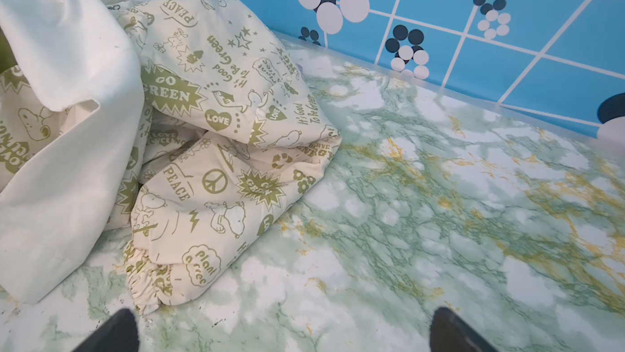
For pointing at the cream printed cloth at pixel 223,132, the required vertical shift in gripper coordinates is down.
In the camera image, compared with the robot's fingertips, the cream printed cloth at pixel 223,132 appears higher.
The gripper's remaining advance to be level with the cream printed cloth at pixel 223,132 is 25.4 centimetres.
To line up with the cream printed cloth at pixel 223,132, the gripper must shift left.
